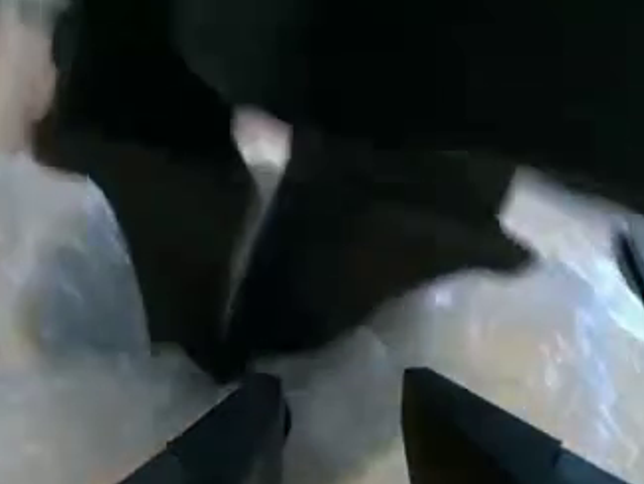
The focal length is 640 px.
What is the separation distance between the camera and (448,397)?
9.3 cm

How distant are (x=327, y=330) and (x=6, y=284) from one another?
155 millimetres

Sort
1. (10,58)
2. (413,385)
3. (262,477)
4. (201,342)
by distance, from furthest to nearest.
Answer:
1. (10,58)
2. (201,342)
3. (413,385)
4. (262,477)

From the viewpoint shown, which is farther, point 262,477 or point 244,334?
point 244,334

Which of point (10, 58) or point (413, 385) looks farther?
point (10, 58)

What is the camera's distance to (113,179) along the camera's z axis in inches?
4.14

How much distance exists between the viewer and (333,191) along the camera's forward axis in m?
0.109

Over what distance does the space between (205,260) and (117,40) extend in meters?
0.039

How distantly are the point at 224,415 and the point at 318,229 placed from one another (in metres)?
0.040

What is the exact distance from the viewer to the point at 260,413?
8.6 cm

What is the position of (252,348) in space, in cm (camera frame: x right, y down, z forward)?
(-1.5, 2.2, 13.2)

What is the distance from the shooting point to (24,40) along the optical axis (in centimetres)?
35.5

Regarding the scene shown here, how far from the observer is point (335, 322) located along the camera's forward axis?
0.127 m

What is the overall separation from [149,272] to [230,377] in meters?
0.032

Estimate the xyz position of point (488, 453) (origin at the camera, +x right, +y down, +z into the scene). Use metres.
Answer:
(0.019, 0.024, 0.074)

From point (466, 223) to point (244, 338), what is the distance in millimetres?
50

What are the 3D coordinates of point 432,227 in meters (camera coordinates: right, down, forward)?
(0.019, -0.002, 0.113)

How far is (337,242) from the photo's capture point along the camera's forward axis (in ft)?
0.378

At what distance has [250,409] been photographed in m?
0.087

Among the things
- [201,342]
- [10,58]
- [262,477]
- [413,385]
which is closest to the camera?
[262,477]

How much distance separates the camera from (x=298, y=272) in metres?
0.119

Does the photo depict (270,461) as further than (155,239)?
No
